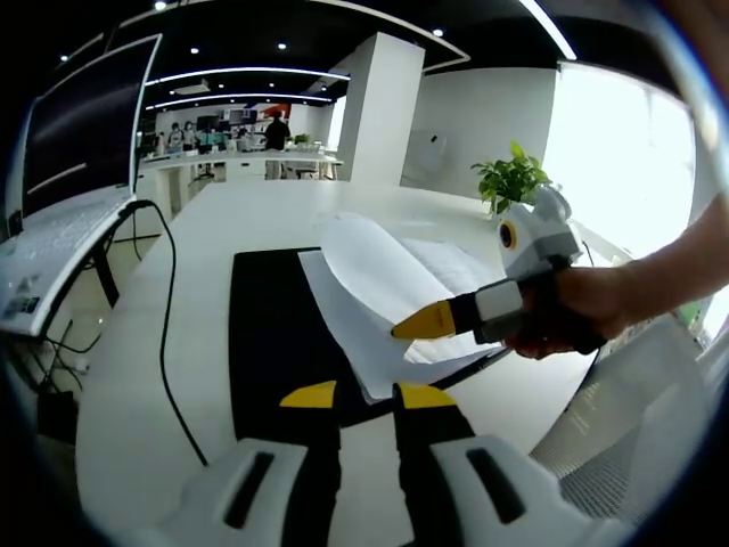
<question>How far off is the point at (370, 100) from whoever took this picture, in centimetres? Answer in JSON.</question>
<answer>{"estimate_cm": 230}</answer>
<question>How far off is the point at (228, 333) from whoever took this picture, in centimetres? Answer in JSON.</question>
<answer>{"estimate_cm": 22}</answer>
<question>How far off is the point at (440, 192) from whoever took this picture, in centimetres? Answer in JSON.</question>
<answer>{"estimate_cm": 323}</answer>
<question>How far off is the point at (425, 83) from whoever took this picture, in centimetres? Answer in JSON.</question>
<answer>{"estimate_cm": 311}</answer>
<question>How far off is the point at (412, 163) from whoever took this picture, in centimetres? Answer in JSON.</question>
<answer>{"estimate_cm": 338}</answer>
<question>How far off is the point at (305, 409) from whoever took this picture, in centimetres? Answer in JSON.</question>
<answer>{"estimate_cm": 8}</answer>
